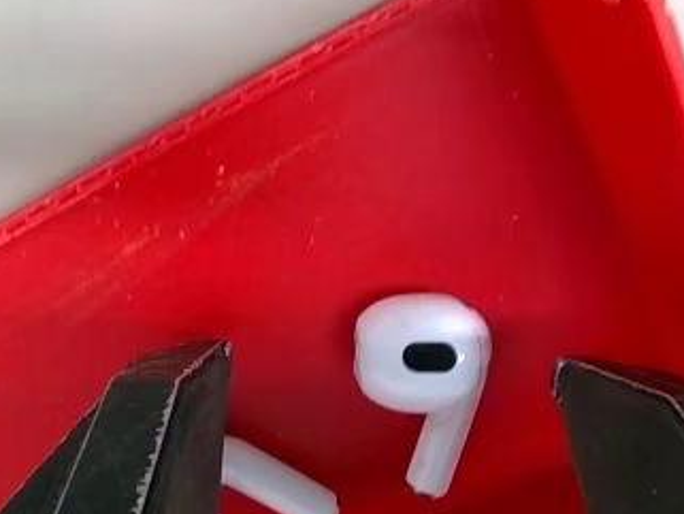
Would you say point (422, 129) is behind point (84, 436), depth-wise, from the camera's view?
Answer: Yes.
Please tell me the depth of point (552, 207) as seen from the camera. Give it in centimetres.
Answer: 11.0 cm.
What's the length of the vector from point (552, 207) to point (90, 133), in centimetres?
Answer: 5.8 cm.
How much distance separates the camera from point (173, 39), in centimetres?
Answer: 9.7 cm.
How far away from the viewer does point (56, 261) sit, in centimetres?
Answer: 10.4 cm.
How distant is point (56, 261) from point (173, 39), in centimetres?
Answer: 3.0 cm.
